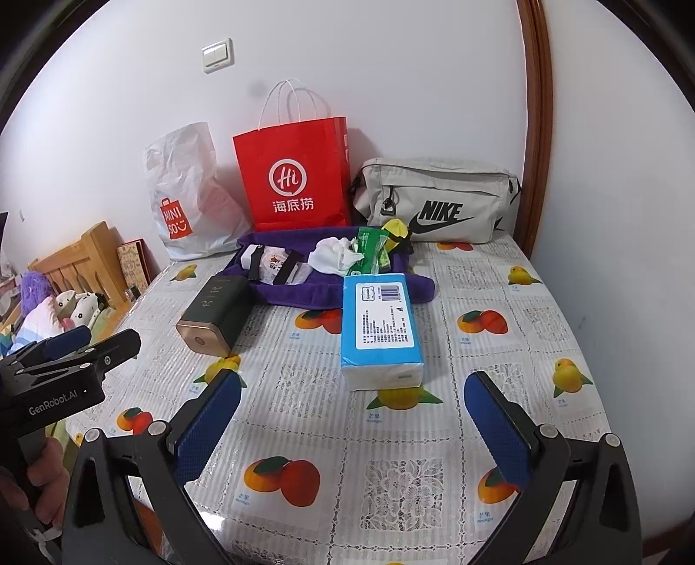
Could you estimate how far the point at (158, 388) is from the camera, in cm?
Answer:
30.9
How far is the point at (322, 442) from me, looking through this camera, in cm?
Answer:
25.8
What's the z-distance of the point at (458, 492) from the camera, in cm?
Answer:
19.6
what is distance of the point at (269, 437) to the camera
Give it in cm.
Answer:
26.3
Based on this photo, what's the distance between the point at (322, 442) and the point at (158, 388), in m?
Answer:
0.267
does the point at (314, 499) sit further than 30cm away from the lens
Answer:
no
